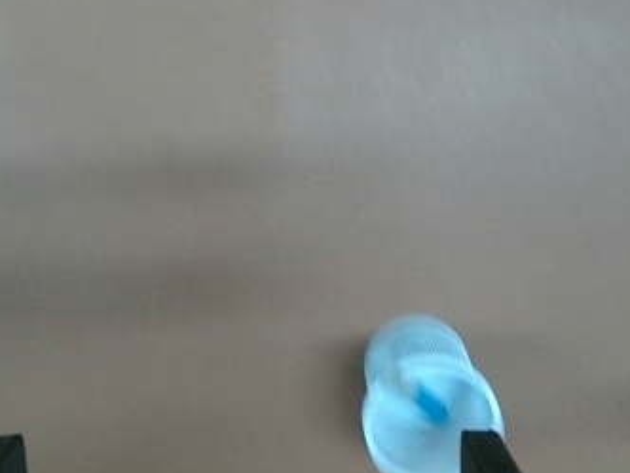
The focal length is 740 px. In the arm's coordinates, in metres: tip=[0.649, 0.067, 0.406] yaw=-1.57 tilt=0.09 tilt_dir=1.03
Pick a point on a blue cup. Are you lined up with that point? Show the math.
Blue cup: pixel (388, 449)
Spot straight below the gripper: (315, 216)
Error right in the image ~ 0.051 m
Error up in the image ~ -0.154 m
Image right, in the arm's axes = (cos(yaw), sin(yaw)) = (cos(-1.57), sin(-1.57)) = (0.001, -1.000)
Image up, in the arm's axes = (-sin(yaw), cos(yaw)) = (1.000, 0.001)
Move = error right * image right + error up * image up = 0.051 * (0.001, -1.000) + (-0.154) * (1.000, 0.001) = (-0.154, -0.051) m
New position = tip + move = (0.649, 0.067) + (-0.154, -0.051) = (0.495, 0.016) m
Length of the move = sqrt((-0.154)**2 + (-0.051)**2) = 0.162 m
Lined up (within 0.02 m)? 0.162 >= 0.02, so no
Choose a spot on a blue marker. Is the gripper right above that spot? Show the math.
Blue marker: pixel (429, 399)
Spot straight below the gripper: (315, 216)
Error right in the image ~ 0.086 m
Error up in the image ~ -0.139 m
Image right, in the arm's axes = (cos(yaw), sin(yaw)) = (cos(-1.57), sin(-1.57)) = (0.001, -1.000)
Image up, in the arm's axes = (-sin(yaw), cos(yaw)) = (1.000, 0.001)
Move = error right * image right + error up * image up = 0.086 * (0.001, -1.000) + (-0.139) * (1.000, 0.001) = (-0.139, -0.086) m
New position = tip + move = (0.649, 0.067) + (-0.139, -0.086) = (0.510, -0.019) m
Length of the move = sqrt((-0.139)**2 + (-0.086)**2) = 0.163 m
Lined up (within 0.02 m)? 0.163 >= 0.02, so no
